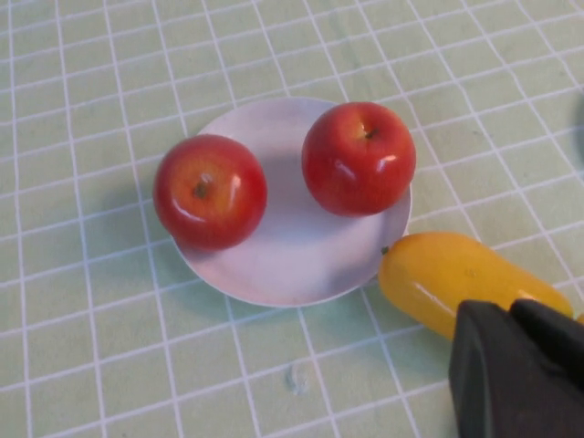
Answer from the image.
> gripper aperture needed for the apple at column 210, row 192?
About 76 mm.
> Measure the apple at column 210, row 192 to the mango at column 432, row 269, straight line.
About 149 mm.
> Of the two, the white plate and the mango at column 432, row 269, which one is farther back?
The white plate.
